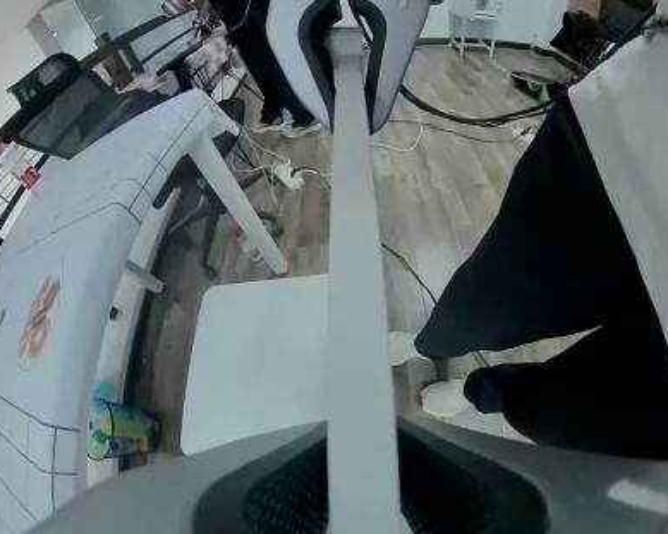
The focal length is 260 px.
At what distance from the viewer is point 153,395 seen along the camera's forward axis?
95.6 centimetres

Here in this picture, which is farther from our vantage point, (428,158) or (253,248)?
(428,158)

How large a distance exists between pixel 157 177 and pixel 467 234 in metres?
1.110

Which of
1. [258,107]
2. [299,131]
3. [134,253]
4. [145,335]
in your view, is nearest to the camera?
[145,335]

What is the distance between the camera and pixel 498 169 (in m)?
1.238

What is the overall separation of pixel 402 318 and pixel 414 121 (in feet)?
4.485

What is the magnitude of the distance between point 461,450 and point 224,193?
832 millimetres

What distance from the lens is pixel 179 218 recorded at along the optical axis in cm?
148.7

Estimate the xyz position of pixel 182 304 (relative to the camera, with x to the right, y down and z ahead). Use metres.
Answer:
(-0.740, 0.170, 1.173)

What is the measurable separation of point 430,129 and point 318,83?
5.455ft

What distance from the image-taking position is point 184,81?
0.996 meters

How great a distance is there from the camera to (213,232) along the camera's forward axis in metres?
1.243

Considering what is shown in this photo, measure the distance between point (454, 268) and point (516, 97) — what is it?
1797mm

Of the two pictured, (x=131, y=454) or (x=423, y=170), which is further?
(x=423, y=170)

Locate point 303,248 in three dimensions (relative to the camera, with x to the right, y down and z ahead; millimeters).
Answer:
(-143, -88, 1202)

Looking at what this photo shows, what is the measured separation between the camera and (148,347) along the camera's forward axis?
3.576ft

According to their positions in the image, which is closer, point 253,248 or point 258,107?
point 253,248

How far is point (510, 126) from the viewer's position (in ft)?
4.676

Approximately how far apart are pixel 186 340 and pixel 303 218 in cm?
79.7

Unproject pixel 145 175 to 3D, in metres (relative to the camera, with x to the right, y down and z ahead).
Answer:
(-0.318, -0.159, 0.385)

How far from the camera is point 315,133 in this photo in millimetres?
1697

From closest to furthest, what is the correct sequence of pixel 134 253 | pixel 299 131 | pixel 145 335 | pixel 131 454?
pixel 131 454 < pixel 145 335 < pixel 134 253 < pixel 299 131

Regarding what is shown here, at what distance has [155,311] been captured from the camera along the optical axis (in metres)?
1.191
